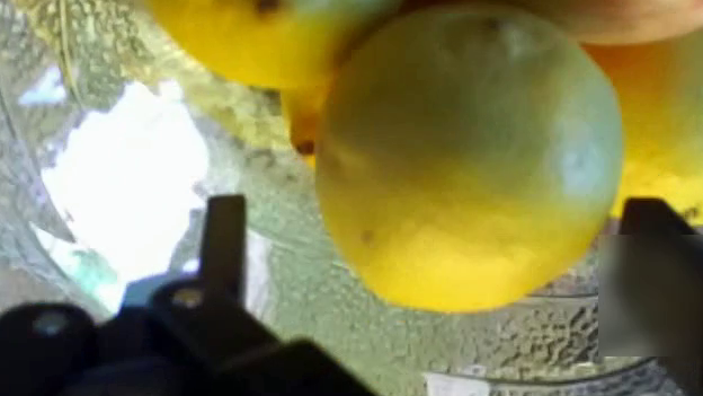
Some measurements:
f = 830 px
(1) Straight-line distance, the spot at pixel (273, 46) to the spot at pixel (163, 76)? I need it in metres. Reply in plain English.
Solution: Taking depth into account, the spot at pixel (273, 46) and the spot at pixel (163, 76) are 0.101 metres apart.
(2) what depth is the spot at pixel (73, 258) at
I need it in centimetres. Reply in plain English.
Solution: The distance between the lens and the spot at pixel (73, 258) is 20.9 centimetres.
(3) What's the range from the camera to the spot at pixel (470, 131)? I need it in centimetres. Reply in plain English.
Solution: The spot at pixel (470, 131) has a depth from the camera of 14.3 centimetres.
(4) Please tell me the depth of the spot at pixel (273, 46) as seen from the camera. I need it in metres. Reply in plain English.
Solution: The spot at pixel (273, 46) appears at a camera distance of 0.151 metres.
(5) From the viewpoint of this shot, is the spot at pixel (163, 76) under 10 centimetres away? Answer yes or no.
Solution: No.
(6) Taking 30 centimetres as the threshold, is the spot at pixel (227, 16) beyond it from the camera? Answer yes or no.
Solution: No.
